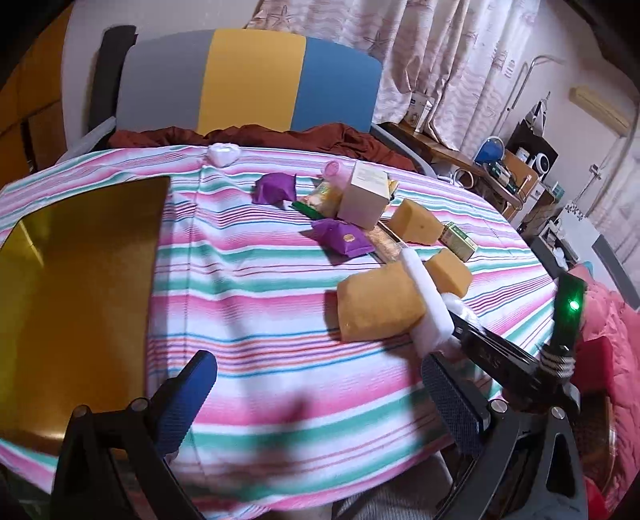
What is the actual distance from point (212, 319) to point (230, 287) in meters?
0.035

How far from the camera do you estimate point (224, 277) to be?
217mm

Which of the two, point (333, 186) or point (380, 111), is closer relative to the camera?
point (333, 186)

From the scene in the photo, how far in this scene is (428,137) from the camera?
3.682 ft

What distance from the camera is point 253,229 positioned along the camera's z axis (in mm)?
272

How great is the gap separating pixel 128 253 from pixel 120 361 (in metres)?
0.124

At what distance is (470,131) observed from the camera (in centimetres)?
119.4

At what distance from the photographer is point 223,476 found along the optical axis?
0.117 m

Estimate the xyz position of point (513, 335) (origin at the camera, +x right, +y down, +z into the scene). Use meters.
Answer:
(0.297, 0.085, 0.279)

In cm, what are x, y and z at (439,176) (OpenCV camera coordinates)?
(61.6, -52.5, 106.3)

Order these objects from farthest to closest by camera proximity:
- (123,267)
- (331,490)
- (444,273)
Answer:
(444,273), (123,267), (331,490)

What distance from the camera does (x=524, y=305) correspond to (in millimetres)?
345

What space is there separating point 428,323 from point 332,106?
1.014m

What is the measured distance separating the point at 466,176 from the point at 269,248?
1373 millimetres

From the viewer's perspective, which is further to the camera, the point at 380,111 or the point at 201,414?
the point at 380,111

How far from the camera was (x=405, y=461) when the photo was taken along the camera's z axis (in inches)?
6.07

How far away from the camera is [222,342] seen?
18.2cm
